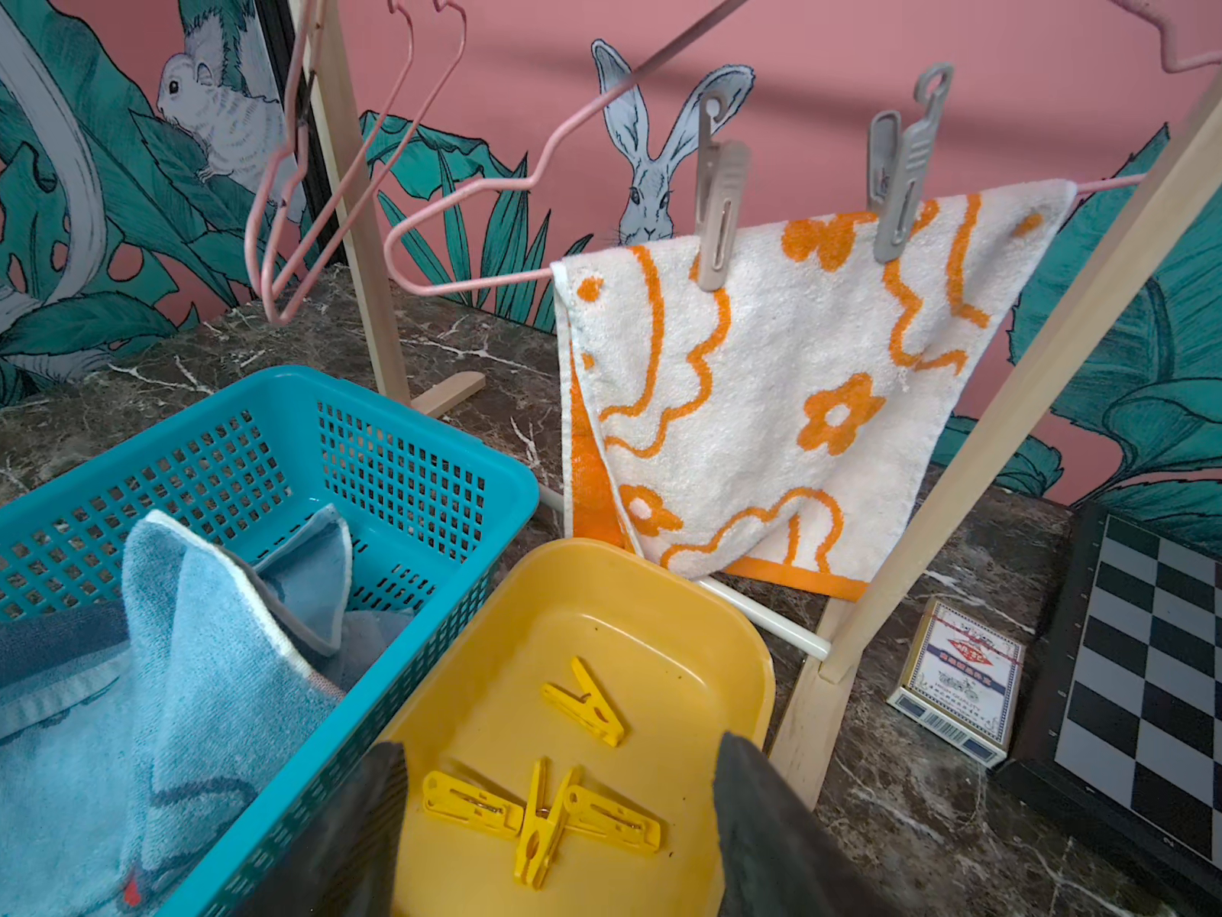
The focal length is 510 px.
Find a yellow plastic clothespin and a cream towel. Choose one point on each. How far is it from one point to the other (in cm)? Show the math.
Yellow plastic clothespin: pixel (455, 800), depth ≈ 27.2 cm
Cream towel: pixel (761, 403), depth ≈ 26.6 cm
Offset across the image ≈ 25.2 cm
Depth offset = 27.2 - 26.6 = 0.6 cm
Distance = sqrt(offset across the image^2 + depth offset^2) = sqrt(25.2^2 + 0.6^2) = 25.2 cm
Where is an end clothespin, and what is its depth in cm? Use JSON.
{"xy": [898, 150], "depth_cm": 20.9}
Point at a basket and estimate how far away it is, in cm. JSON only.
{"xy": [287, 444], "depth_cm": 42.4}
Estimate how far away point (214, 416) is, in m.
0.38
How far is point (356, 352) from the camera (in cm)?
63.8
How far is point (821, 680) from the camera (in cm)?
33.5
